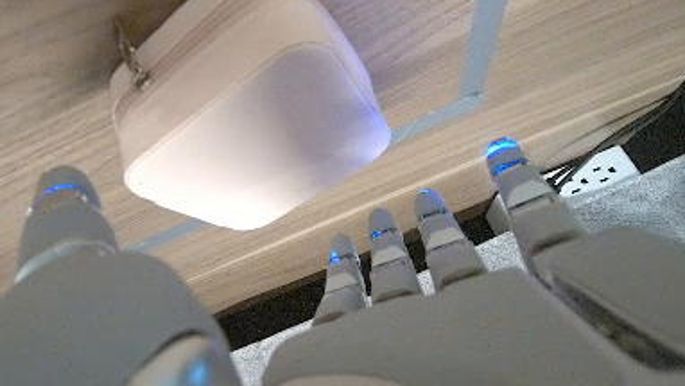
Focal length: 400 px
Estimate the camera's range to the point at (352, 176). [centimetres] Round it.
Roughly 32 centimeters.
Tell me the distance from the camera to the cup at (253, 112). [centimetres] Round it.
I don't see the cup anywhere in the frame.
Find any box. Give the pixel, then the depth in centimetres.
(248, 90), 13 centimeters
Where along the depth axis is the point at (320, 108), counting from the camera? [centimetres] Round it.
Roughly 15 centimeters.
